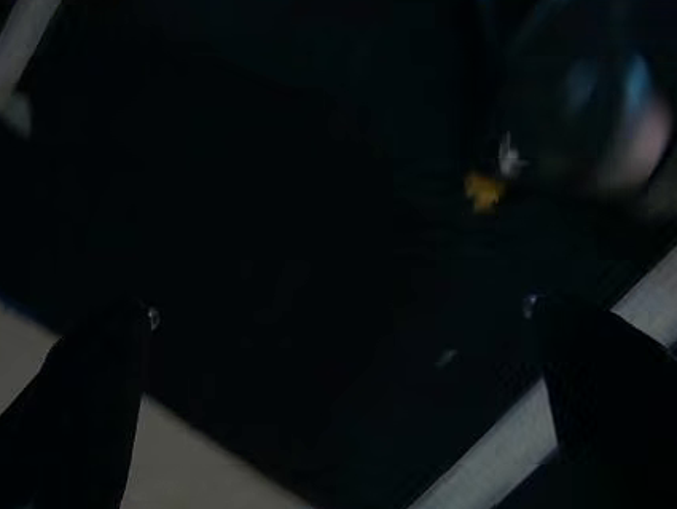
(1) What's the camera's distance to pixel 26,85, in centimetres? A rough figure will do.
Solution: 65 centimetres.
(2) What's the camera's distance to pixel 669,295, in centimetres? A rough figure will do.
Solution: 64 centimetres.
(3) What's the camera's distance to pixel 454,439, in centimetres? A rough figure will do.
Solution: 81 centimetres.
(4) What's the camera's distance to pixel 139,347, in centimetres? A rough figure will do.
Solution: 10 centimetres.
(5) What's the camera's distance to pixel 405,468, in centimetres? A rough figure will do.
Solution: 84 centimetres.
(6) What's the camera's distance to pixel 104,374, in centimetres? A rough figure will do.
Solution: 8 centimetres.
